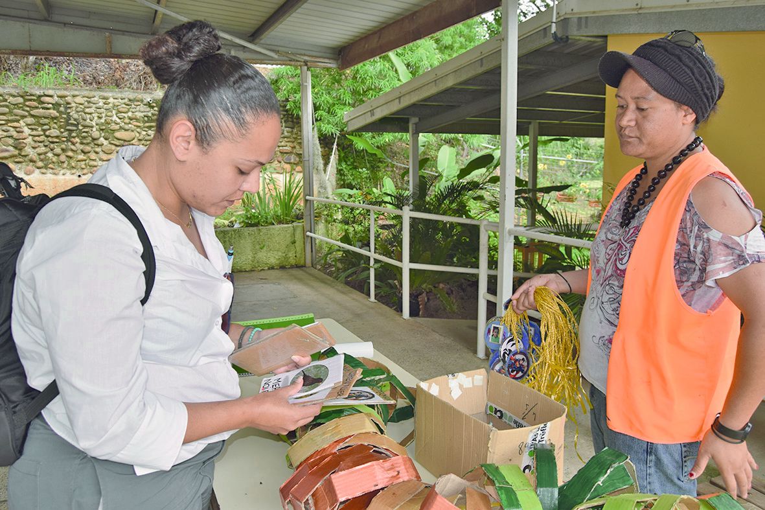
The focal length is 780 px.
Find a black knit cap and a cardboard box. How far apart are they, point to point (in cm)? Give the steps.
Black knit cap: at (669, 72), depth: about 138.0 cm
Cardboard box: at (483, 422), depth: about 135.7 cm
Difference in the image plane: about 69.8 cm
Depth difference = 138.0 - 135.7 = 2.3 cm
Total distance = sqrt(difference in the image plane^2 + depth difference^2) = sqrt(69.8^2 + 2.3^2) = 69.8 cm
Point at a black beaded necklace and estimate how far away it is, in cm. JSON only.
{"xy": [654, 181], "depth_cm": 146.3}
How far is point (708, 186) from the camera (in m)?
1.313
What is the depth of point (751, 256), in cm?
125.9
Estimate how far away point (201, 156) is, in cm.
117.8
